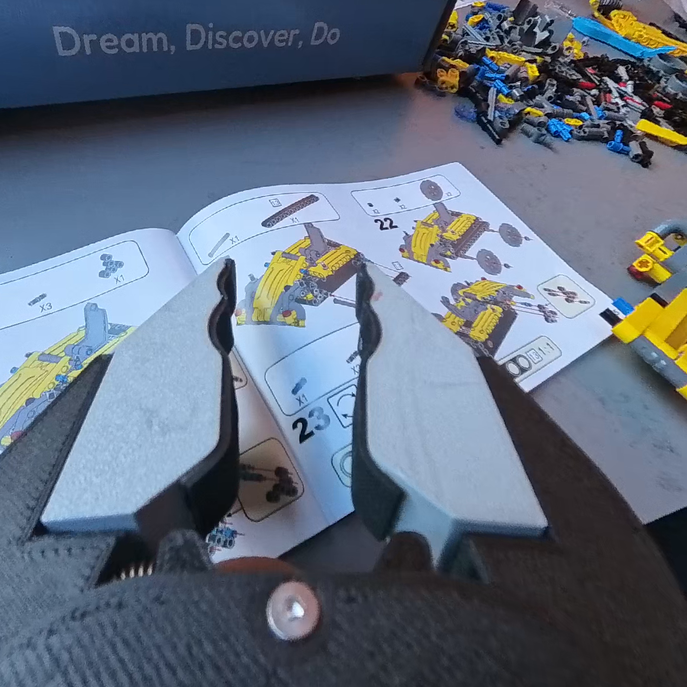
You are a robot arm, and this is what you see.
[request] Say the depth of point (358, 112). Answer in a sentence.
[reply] Along the camera's viewing axis, point (358, 112) is 10.4 in out.
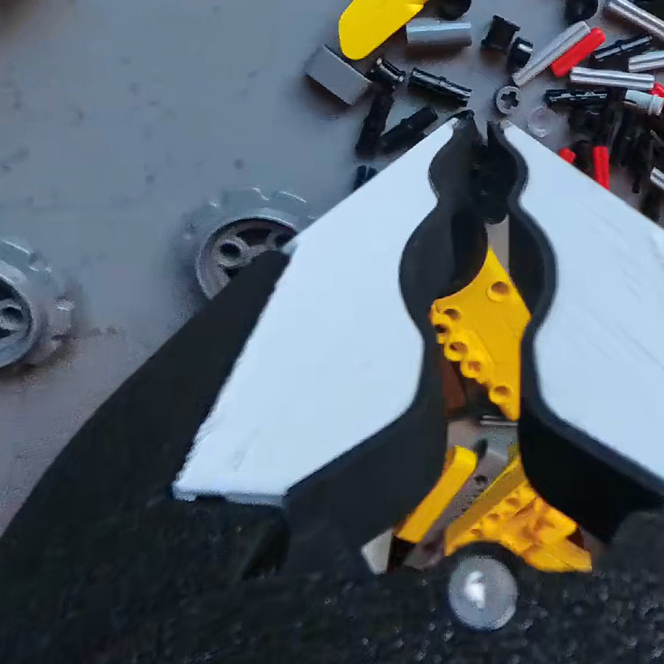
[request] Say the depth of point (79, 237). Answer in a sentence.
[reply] Along the camera's viewing axis, point (79, 237) is 7.2 in out.
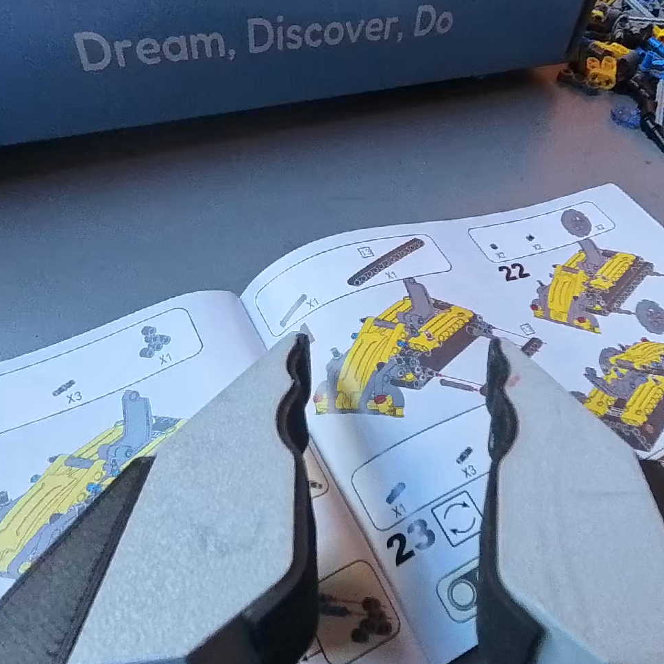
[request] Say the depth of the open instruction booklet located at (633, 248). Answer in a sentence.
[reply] Along the camera's viewing axis, the open instruction booklet located at (633, 248) is 8.7 in out.
